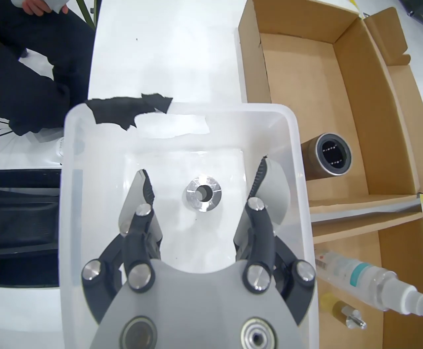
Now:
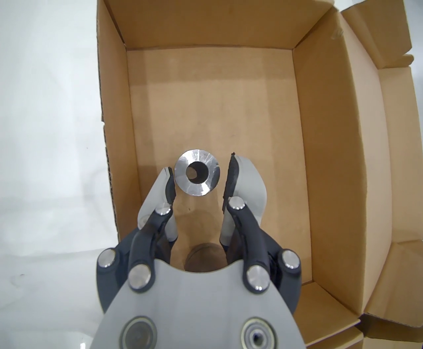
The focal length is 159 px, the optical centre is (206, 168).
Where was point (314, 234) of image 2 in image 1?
[364, 154]
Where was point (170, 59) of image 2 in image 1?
[265, 39]
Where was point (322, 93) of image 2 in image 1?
[357, 62]
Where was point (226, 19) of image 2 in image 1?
[302, 19]
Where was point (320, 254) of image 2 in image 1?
[371, 167]
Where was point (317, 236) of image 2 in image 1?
[366, 154]
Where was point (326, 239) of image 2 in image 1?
[374, 152]
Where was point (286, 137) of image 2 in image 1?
[335, 91]
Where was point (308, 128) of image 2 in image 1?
[350, 85]
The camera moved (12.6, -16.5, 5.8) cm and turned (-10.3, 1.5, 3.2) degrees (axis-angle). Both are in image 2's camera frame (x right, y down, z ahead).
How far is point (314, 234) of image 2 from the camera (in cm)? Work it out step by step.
Same point in image 1: (364, 154)
Lens distortion: too large to triangulate
Depth by eye ≈ 18.8 cm
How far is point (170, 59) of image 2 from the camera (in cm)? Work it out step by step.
Same point in image 1: (265, 39)
Lens distortion: too large to triangulate
Depth by eye ≈ 17.0 cm
